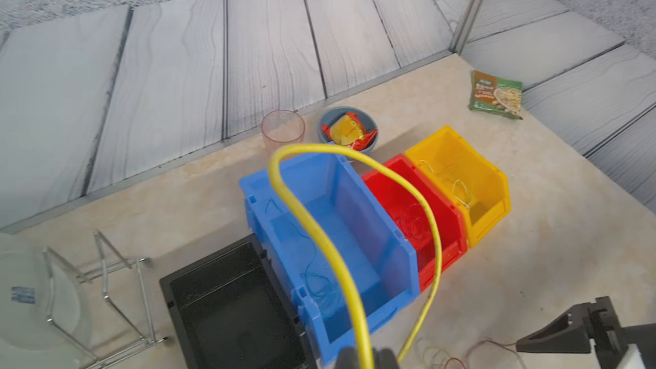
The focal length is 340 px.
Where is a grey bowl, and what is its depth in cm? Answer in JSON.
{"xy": [329, 120], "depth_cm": 66.2}
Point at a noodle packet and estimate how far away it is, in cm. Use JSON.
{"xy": [493, 95], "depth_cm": 82.2}
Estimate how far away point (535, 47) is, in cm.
81.6
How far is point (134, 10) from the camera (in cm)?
41.1
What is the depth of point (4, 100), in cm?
37.5
